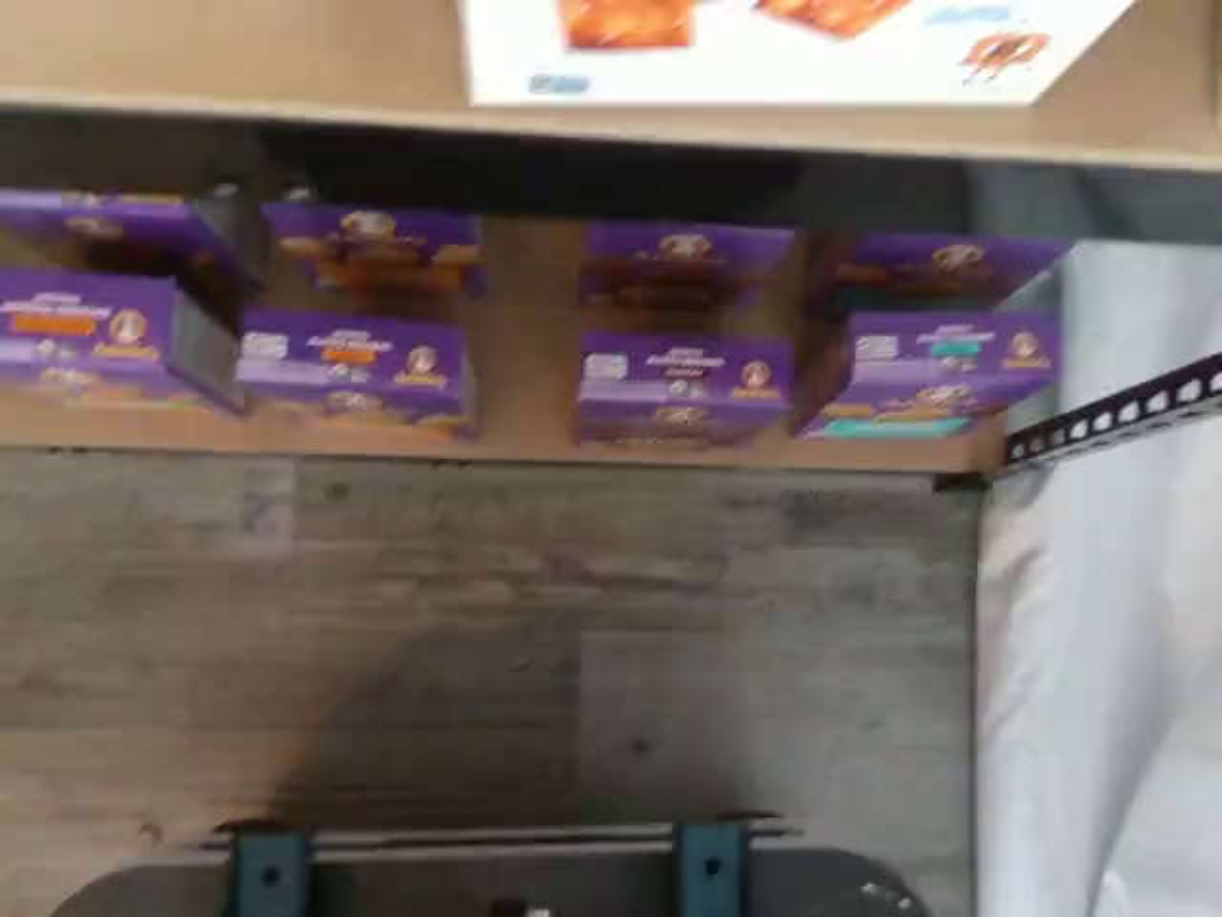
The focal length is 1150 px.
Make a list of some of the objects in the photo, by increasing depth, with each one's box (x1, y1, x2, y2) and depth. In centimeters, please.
black perforated metal bar: [1002, 353, 1222, 474], 69.7 cm
purple snack box: [0, 269, 246, 411], 72.1 cm
purple snack box: [239, 309, 474, 439], 73.0 cm
purple snack box: [579, 332, 792, 447], 74.5 cm
purple snack box: [800, 313, 1060, 437], 75.9 cm
purple snack box: [0, 189, 267, 304], 82.0 cm
purple snack box: [263, 203, 487, 296], 83.8 cm
purple snack box: [579, 222, 794, 311], 84.1 cm
purple snack box: [834, 233, 1073, 300], 84.4 cm
white sheet: [978, 245, 1222, 917], 96.4 cm

